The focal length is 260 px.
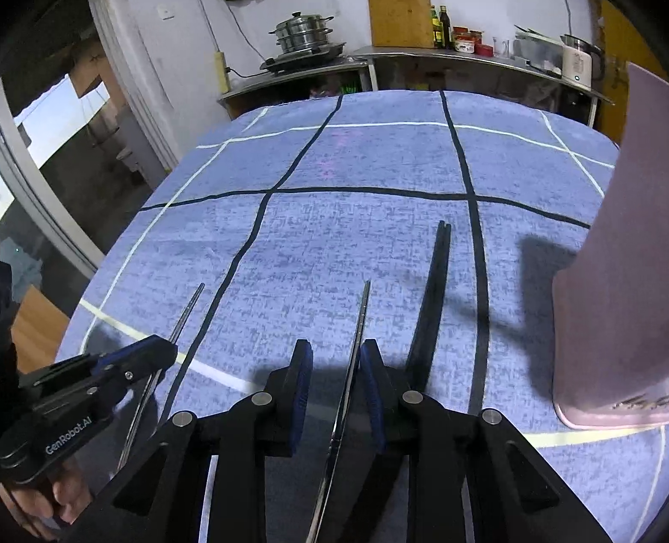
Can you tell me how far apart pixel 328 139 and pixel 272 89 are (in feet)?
3.799

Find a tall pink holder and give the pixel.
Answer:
(617, 295)

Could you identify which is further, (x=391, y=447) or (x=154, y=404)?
(x=154, y=404)

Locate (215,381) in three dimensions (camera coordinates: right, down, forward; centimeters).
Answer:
(-6.8, 6.2, 12.9)

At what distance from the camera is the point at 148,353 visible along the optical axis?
0.126m

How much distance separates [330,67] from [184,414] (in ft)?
3.725

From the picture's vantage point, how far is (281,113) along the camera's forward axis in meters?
0.387

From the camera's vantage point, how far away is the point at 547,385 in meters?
0.088

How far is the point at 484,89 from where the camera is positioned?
36.91 inches

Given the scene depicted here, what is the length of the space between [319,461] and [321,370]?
0.150 feet

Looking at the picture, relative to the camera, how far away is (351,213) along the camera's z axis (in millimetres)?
187

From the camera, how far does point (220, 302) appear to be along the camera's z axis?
0.536ft

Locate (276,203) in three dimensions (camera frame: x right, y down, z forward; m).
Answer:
(-0.049, -0.058, 0.214)

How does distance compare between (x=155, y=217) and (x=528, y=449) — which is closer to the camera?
(x=528, y=449)

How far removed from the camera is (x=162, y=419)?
0.118 m

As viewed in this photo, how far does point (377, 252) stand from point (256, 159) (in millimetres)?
209

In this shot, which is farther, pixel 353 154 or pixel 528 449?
pixel 353 154

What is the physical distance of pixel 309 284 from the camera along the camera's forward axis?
0.156 meters
